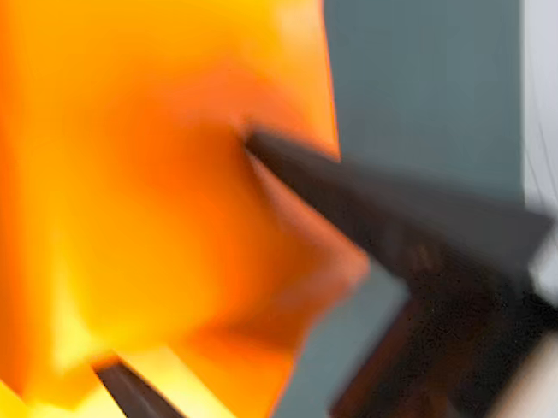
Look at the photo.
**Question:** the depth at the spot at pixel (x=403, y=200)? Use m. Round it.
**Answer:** 0.18 m

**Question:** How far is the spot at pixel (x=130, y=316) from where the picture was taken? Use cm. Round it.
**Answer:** 15 cm

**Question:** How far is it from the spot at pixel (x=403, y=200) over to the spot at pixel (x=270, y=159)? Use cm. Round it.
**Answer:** 4 cm

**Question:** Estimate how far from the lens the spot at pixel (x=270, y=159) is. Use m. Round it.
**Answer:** 0.19 m

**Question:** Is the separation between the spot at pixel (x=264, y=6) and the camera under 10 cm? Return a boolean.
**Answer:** false

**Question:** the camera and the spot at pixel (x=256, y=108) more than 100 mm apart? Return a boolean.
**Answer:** true

